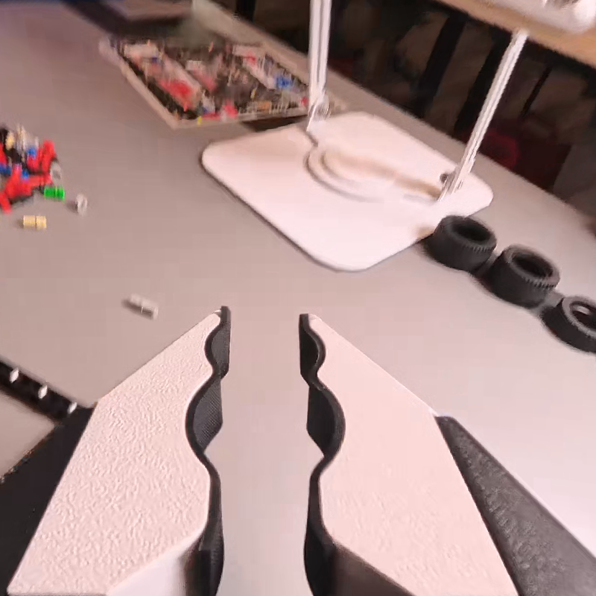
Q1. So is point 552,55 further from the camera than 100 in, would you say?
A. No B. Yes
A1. A

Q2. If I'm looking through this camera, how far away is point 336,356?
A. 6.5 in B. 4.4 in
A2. B

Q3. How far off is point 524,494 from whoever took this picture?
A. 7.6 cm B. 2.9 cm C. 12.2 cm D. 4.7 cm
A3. A

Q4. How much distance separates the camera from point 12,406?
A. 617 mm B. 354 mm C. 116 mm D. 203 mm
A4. D

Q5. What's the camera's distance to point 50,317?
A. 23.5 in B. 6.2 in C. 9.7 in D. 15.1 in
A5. C

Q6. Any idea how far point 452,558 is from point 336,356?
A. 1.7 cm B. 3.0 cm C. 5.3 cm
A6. C

